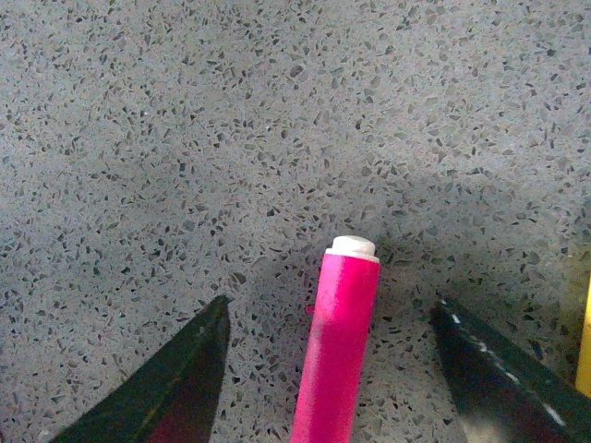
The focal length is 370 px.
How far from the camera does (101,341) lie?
0.382 ft

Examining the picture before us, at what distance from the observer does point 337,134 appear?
0.114 meters

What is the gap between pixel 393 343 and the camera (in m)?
0.104

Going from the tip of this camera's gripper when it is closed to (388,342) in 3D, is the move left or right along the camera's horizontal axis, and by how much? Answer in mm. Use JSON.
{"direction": "right", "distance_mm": 18}

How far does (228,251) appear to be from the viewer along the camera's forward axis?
114mm

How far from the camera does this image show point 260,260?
0.112 meters

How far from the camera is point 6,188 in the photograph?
12.8 centimetres

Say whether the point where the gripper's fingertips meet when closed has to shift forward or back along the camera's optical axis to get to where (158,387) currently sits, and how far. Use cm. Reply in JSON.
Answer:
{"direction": "back", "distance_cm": 3.5}

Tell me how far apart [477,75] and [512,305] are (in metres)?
0.069

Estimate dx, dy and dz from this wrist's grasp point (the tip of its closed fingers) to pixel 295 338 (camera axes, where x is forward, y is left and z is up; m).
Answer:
(0.007, 0.008, -0.010)

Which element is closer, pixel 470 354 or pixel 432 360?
pixel 470 354

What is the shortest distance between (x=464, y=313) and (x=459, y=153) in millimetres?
48

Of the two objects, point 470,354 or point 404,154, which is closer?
point 470,354

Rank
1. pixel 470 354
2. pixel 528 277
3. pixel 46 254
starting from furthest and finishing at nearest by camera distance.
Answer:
pixel 46 254, pixel 528 277, pixel 470 354

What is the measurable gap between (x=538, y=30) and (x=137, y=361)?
0.525 feet

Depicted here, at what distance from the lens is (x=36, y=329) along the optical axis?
0.393ft

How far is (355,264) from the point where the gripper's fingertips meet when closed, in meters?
0.019

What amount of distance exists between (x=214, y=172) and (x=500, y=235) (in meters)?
0.088

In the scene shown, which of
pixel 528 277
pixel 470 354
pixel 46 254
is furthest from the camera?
pixel 46 254

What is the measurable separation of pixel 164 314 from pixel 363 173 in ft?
0.248

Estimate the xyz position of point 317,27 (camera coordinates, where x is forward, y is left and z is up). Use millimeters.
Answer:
(120, -7, 65)

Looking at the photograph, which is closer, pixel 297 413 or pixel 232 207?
pixel 297 413

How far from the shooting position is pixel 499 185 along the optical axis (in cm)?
10.6

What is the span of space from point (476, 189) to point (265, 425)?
0.302 ft

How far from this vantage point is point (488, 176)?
107mm

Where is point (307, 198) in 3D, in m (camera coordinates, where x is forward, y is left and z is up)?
(0.113, -0.003, 0.008)

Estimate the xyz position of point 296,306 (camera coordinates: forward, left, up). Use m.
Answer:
(0.109, 0.000, -0.024)
